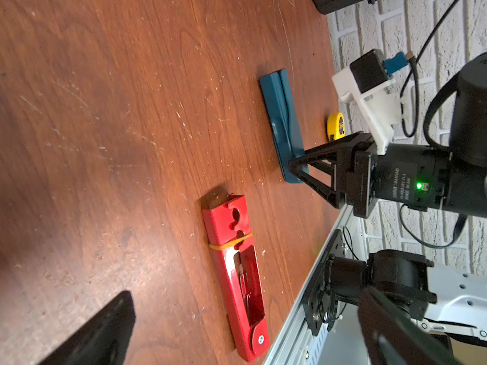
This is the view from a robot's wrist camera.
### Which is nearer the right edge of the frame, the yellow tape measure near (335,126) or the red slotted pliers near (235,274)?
the yellow tape measure

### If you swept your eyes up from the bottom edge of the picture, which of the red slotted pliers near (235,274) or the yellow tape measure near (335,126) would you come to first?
the red slotted pliers

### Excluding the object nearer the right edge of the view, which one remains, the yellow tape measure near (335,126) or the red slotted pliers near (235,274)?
the red slotted pliers

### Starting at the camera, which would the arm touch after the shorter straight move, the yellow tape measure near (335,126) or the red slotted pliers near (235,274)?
the red slotted pliers

